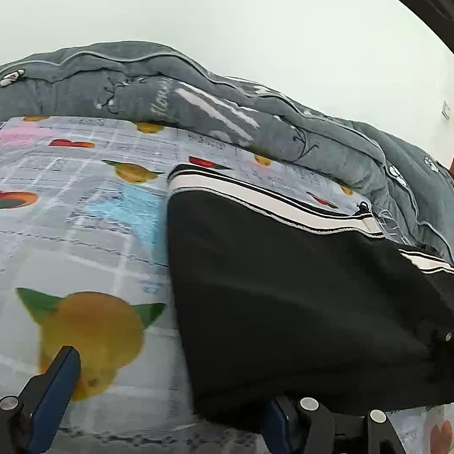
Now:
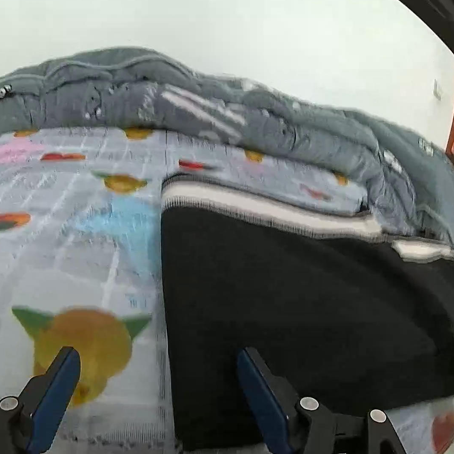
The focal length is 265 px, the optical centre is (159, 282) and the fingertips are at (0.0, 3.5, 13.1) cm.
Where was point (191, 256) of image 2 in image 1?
[199, 245]
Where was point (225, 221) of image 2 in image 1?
[231, 211]
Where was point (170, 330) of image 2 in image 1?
[180, 320]
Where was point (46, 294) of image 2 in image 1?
[53, 276]
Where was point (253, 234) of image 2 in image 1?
[259, 227]
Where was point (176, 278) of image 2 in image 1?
[184, 267]
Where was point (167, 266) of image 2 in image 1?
[175, 255]
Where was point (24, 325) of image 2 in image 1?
[28, 307]
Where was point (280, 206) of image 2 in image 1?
[284, 202]
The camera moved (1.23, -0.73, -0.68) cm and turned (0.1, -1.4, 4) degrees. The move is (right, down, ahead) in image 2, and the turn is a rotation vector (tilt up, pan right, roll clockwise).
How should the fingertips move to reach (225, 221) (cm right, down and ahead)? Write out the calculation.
Same point in image 1: (231, 211)
Lens distortion: too large to triangulate
Depth ≈ 22.0 cm
Right of the camera ≈ 5.7 cm
Down from the camera ≈ -5.3 cm
From the fingertips = (right, down, depth) - fingertips = (5.7, -5.3, 22.0) - (0.0, 3.5, 13.1) = (5.7, -8.8, 8.9) cm
Between the fingers? no
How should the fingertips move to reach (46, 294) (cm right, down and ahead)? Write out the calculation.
Same point in image 1: (53, 276)
Lens distortion: too large to triangulate
Depth ≈ 16.5 cm
Right of the camera ≈ -7.5 cm
Down from the camera ≈ 0.8 cm
From the fingertips = (right, down, depth) - fingertips = (-7.5, 0.8, 16.5) - (0.0, 3.5, 13.1) = (-7.5, -2.7, 3.4) cm
Between the fingers? no
